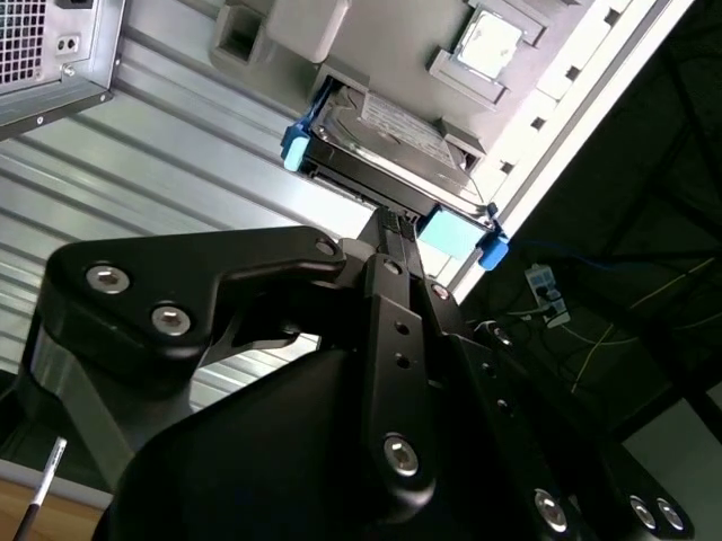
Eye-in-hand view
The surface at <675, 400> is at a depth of 156 centimeters.
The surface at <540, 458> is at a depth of 8 centimeters.
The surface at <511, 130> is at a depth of 34 centimeters.
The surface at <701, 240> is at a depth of 125 centimeters.
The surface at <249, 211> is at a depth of 39 centimeters.
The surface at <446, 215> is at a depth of 21 centimeters.
